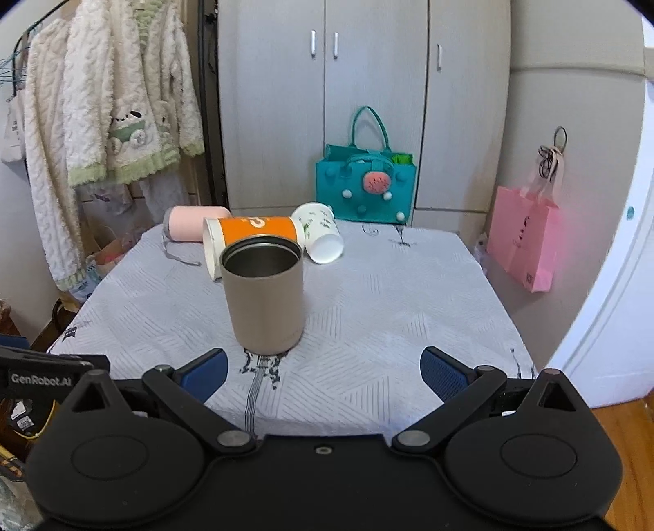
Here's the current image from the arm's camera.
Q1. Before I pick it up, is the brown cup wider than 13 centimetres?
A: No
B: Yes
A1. A

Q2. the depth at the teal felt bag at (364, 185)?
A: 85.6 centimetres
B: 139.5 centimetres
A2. A

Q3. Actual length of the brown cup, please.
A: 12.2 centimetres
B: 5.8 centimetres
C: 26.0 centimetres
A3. A

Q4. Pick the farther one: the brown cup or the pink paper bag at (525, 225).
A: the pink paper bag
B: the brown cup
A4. A

